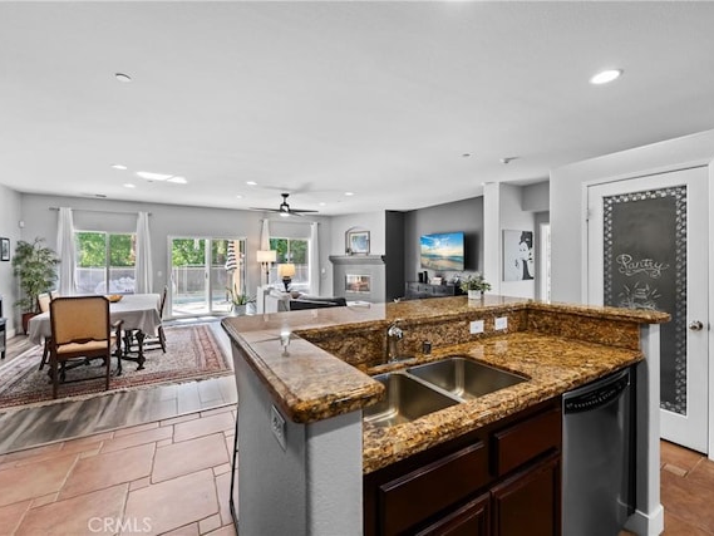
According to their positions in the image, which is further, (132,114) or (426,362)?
(132,114)

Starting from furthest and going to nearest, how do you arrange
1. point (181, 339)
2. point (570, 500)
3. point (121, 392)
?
point (181, 339), point (121, 392), point (570, 500)

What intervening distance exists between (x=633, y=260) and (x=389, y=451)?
2989 millimetres

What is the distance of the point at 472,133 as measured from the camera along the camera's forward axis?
10.2 feet

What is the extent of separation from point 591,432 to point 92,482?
2844 millimetres

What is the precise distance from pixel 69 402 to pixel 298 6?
12.7 ft

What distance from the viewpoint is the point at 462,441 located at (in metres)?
1.06

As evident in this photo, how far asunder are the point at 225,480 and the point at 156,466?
527 mm

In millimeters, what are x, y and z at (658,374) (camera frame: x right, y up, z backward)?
(1580, -559, -1745)

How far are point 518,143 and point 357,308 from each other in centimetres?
249

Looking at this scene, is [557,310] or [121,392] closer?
[557,310]

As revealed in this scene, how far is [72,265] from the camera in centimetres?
667

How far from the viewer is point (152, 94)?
244 cm

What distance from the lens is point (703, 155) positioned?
7.91 ft

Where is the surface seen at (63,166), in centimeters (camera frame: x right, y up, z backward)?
(-366, 127, -441)

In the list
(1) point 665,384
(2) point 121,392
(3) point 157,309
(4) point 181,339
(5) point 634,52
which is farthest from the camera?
(4) point 181,339

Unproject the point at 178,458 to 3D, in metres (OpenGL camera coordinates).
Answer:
(-1.24, -1.33, -2.44)

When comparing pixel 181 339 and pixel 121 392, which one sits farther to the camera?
pixel 181 339

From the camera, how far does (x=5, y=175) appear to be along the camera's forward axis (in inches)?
194

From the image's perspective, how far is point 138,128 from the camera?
10.1ft

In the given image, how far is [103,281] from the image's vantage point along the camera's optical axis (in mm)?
7112

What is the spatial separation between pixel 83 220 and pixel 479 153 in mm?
7357

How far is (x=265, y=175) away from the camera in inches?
188
